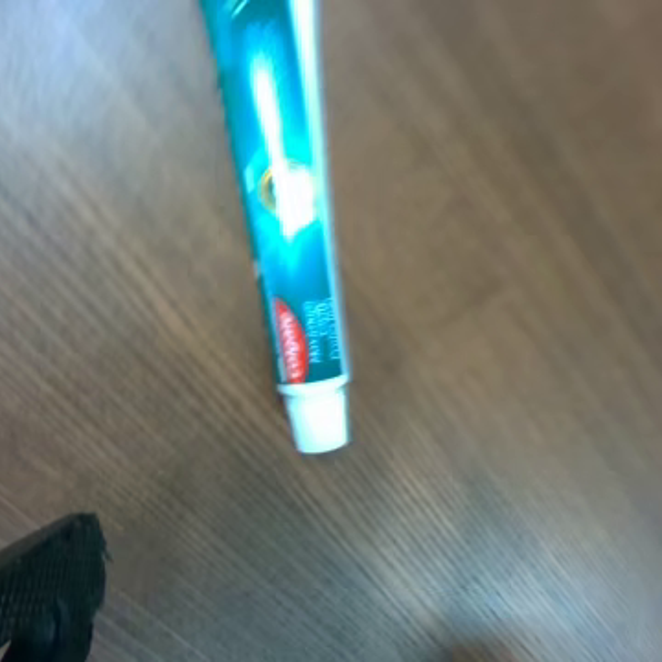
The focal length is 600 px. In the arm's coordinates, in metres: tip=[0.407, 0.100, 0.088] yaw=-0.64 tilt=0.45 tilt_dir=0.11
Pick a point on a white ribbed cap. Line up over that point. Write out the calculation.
White ribbed cap: pixel (317, 410)
Where the gripper would land: (292, 405)
Offset right in the image ≈ 0.007 m
Offset up in the image ≈ -0.002 m
Image right, in the arm's axes = (cos(yaw), sin(yaw)) = (cos(-0.64), sin(-0.64)) = (0.802, -0.597)
Image up, in the arm's axes = (-sin(yaw), cos(yaw)) = (0.597, 0.802)
Move = offset right · image right + offset up · image up = 0.007 · (0.802, -0.597) + (-0.002) · (0.597, 0.802) = (0.004, -0.006) m
Goal = tip + move = (0.407, 0.100) + (0.004, -0.006) = (0.411, 0.094) m
Length of the move = √(0.004² + (-0.006)²) = 0.007 m
Lined up before moving (within 0.02 m)? 0.007 < 0.02, so yes
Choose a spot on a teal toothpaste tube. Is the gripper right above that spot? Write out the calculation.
Teal toothpaste tube: pixel (265, 30)
Where the gripper would land: (292, 405)
Offset right in the image ≈ -0.005 m
Offset up in the image ≈ 0.104 m
Image right, in the arm's axes = (cos(yaw), sin(yaw)) = (cos(-0.64), sin(-0.64)) = (0.802, -0.597)
Image up, in the arm's axes = (-sin(yaw), cos(yaw)) = (0.597, 0.802)
Move = offset right · image right + offset up · image up = -0.005 · (0.802, -0.597) + 0.104 · (0.597, 0.802) = (0.058, 0.086) m
Goal = tip + move = (0.407, 0.100) + (0.058, 0.086) = (0.465, 0.186) m
Length of the move = √(0.058² + 0.086²) = 0.104 m
Lined up (within 0.02 m)? 0.104 ≥ 0.02, so no
